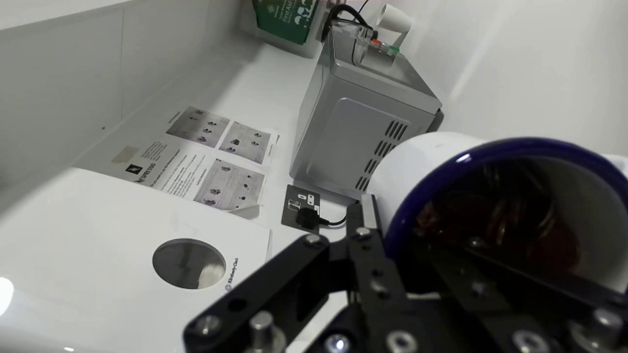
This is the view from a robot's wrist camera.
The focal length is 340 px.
Compared with point column 168, row 148, is point column 513, row 16 farther from the camera? No.
Estimate how far from the lens point column 217, row 285 is. About 0.383 meters.
Can you tell me whether point column 107, row 295 or point column 114, row 216 is closer to the camera? Point column 107, row 295.
how far between point column 168, row 148 and point column 107, row 295 About 0.484 meters.
Point column 94, row 99 is further than point column 585, row 31 by how much? About 0.203 meters.
how far is it point column 585, row 31 to point column 94, row 99 About 0.777 meters.
